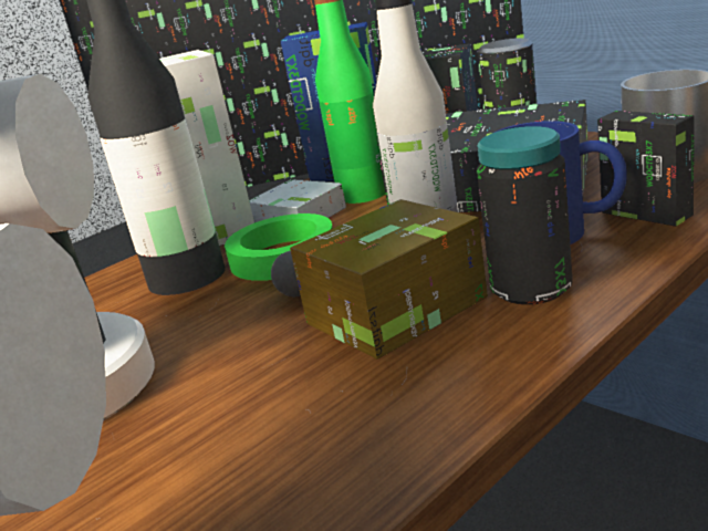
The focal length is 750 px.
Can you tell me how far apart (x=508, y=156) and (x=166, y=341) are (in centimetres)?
30.8

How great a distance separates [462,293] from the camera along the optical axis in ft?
1.85

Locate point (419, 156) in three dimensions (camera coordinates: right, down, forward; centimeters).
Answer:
(5.5, -9.1, 62.7)

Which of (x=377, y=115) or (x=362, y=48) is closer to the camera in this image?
(x=377, y=115)

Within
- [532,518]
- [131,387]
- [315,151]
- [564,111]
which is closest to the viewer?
[131,387]

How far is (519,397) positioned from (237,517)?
18.1cm

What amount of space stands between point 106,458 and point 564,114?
1.864ft

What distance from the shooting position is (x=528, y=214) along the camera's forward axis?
0.52 meters

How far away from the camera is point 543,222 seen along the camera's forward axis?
20.71 inches

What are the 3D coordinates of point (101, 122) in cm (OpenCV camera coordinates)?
(-21.6, -12.2, 63.9)

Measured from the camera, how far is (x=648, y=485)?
1.25 metres

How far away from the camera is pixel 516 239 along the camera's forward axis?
533 mm

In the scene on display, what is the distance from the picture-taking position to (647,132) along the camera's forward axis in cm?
62.4

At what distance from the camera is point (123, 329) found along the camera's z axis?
562 millimetres

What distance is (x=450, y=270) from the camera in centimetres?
54.9

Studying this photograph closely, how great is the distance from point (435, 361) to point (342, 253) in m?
0.10

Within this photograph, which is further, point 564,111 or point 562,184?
point 564,111
